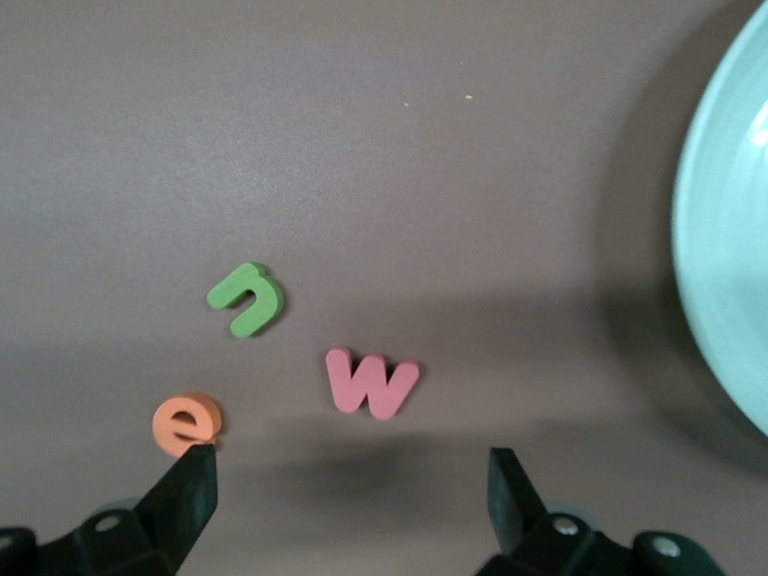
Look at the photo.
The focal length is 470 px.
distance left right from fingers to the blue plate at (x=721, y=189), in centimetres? 13.0 centimetres to the right.
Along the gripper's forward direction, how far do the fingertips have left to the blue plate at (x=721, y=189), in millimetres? 10 millimetres.
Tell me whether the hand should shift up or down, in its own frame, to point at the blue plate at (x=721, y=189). Up.
